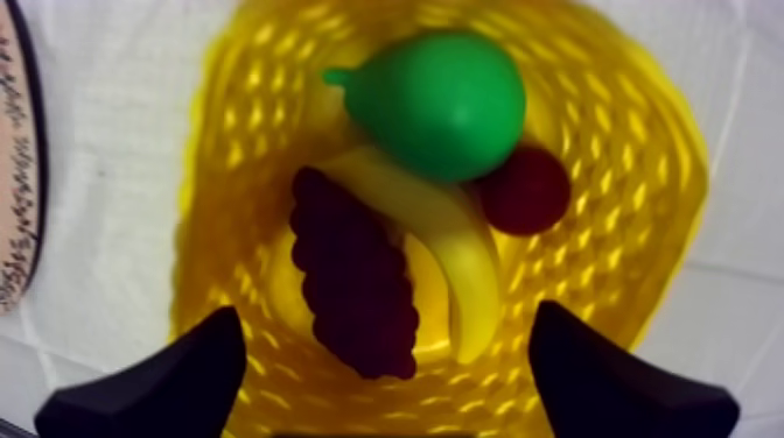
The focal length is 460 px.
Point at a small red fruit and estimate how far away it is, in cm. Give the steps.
Position in the image: (525, 190)
Edge pixels: (489, 223), (562, 164)
Size in the image = √((562 − 489)² + (223 − 164)²) = 94 px
Physical size ≈ 4.5 cm
Depth = focal length × physical size ÷ size in the image = 460 × 4.5 ÷ 94 = 22.0 cm
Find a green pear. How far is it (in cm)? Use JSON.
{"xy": [445, 103], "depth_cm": 16.5}
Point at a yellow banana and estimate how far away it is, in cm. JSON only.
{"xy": [450, 245], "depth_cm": 21.6}
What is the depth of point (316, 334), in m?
0.22
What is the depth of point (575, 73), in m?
0.17
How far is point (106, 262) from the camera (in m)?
0.24
